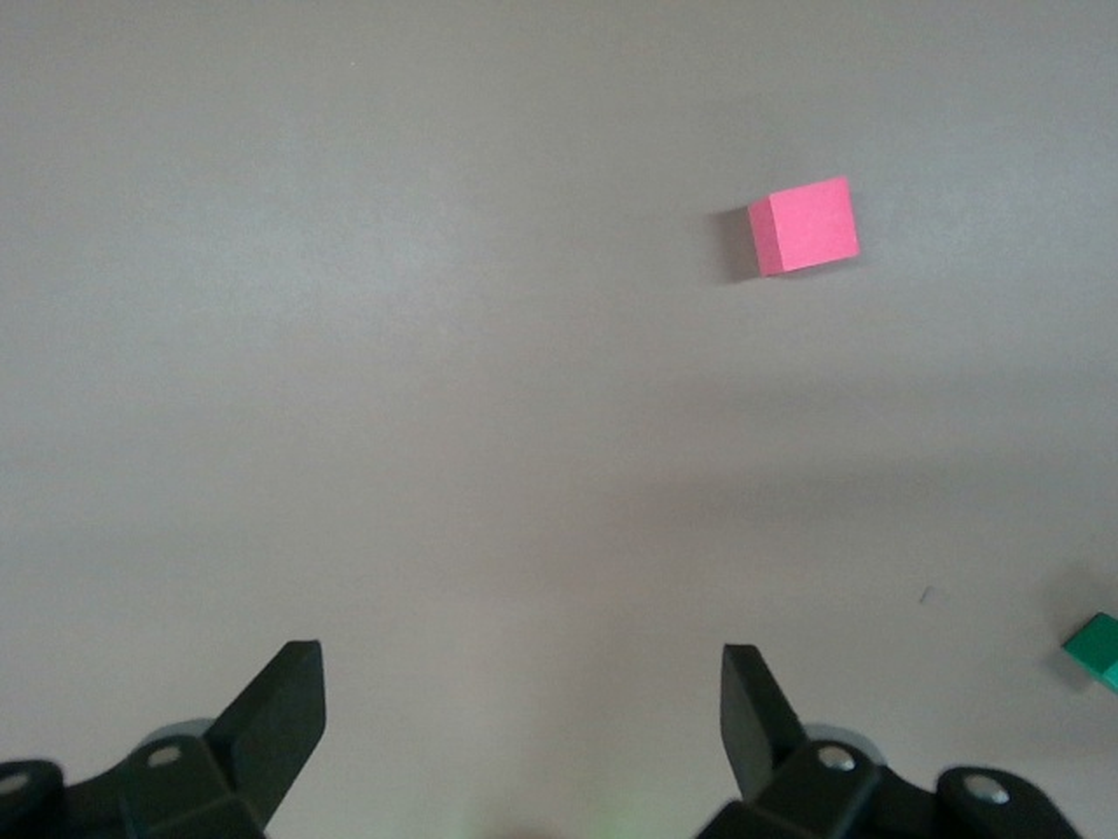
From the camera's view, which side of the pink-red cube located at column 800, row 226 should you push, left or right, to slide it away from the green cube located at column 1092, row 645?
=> right
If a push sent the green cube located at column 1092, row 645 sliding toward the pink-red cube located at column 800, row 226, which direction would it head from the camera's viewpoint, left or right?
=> left
